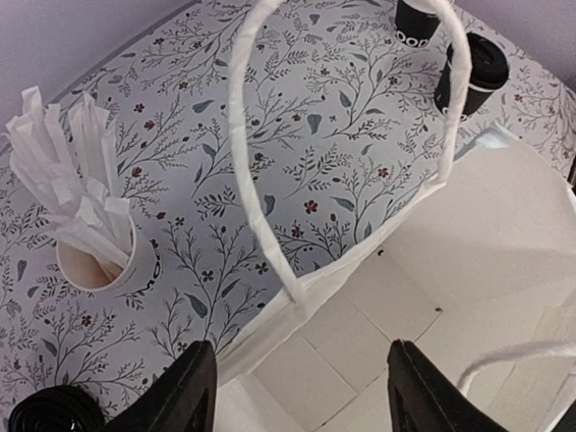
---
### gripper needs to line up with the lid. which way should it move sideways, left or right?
right

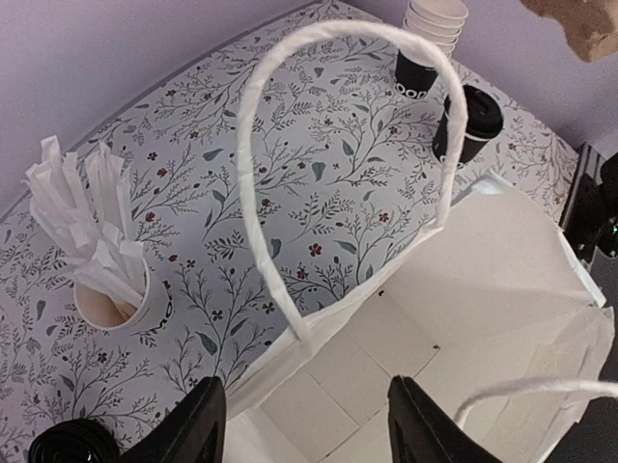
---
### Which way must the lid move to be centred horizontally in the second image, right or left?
left

